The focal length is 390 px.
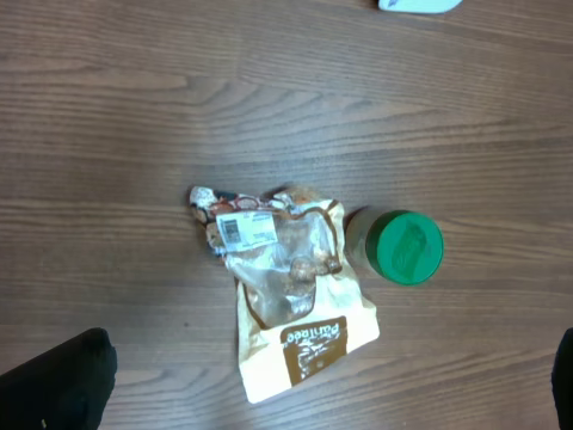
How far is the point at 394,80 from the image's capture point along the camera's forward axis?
40.7 centimetres

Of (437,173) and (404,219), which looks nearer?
(404,219)

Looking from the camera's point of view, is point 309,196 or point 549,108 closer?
point 309,196

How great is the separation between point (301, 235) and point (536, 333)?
344 mm

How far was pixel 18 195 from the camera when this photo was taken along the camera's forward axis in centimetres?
35.5

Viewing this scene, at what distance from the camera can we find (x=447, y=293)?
44.0 centimetres

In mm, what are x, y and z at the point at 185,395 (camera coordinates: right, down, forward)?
(-101, 183, 396)

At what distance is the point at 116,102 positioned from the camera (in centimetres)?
36.2

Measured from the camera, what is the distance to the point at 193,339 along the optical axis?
1.289 feet

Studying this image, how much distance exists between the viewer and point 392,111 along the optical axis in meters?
0.409

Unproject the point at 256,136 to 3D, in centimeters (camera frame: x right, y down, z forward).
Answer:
(-2.9, -7.7, 38.6)

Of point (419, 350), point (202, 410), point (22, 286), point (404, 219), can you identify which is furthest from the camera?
point (419, 350)

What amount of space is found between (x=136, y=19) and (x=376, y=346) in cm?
40.9

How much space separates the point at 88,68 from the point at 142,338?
254 mm

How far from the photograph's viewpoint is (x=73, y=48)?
0.352m

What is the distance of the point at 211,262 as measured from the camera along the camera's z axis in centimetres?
38.9

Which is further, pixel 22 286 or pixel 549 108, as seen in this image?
pixel 549 108

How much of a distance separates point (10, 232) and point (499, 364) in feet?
1.795

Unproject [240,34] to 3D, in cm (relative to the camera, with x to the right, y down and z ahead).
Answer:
(-4.4, -17.4, 37.5)

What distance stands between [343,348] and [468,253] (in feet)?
0.607

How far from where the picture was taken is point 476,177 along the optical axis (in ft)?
1.426

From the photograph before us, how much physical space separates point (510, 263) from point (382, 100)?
0.252 m

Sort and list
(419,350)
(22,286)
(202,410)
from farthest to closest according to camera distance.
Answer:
(419,350), (202,410), (22,286)
